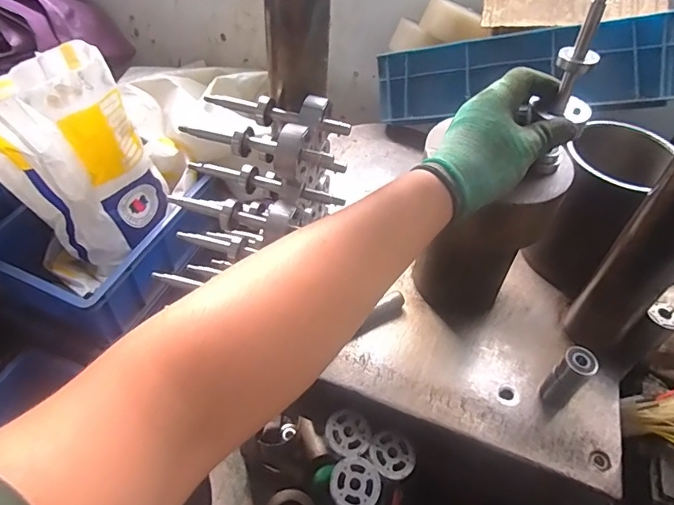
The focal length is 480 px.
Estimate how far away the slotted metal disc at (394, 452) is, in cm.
53.2
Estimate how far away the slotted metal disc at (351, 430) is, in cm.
53.8
